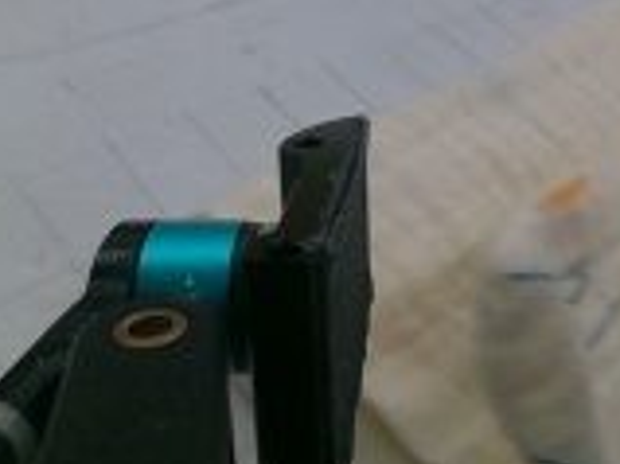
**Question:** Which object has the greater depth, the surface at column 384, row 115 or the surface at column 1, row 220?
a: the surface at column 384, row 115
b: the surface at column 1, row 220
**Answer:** a

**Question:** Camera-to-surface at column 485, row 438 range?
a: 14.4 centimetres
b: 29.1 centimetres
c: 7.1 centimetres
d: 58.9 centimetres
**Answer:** a

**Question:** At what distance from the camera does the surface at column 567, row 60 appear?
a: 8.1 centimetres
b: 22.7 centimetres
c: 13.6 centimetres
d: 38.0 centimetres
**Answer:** b

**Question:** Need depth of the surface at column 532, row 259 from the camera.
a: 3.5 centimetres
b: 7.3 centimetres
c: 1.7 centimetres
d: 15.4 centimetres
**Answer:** d

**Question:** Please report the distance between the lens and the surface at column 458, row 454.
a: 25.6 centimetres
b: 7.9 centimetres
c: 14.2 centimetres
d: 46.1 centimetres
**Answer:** c

